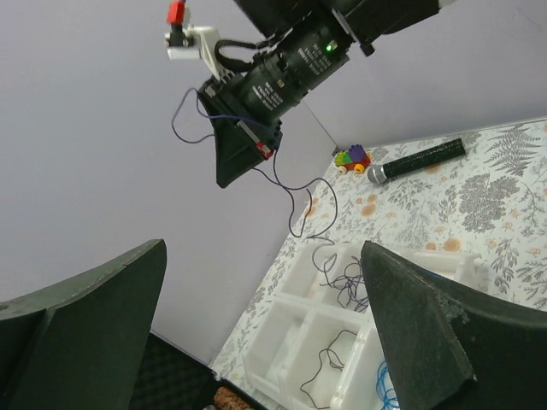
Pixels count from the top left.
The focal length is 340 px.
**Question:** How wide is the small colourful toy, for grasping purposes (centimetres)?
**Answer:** Close to 10 cm.

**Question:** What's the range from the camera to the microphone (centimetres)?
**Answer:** Roughly 86 cm.

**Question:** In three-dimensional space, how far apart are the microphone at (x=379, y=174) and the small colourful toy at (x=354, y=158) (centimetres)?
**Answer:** Approximately 12 cm.

